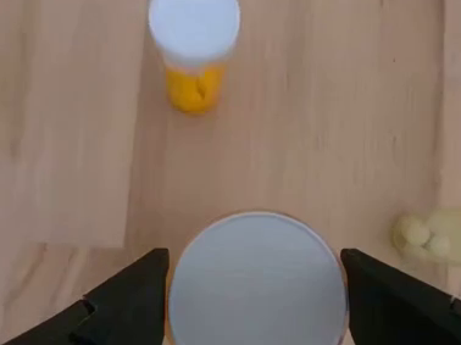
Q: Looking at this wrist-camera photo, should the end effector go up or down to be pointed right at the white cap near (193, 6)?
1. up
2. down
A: 1. up
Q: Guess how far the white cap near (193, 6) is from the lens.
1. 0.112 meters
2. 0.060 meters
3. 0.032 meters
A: 1. 0.112 meters
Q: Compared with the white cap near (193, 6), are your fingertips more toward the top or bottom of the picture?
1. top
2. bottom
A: 2. bottom
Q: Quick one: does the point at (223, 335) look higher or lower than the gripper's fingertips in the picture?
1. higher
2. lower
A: 2. lower
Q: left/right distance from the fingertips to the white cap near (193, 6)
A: Left 0.019 meters.
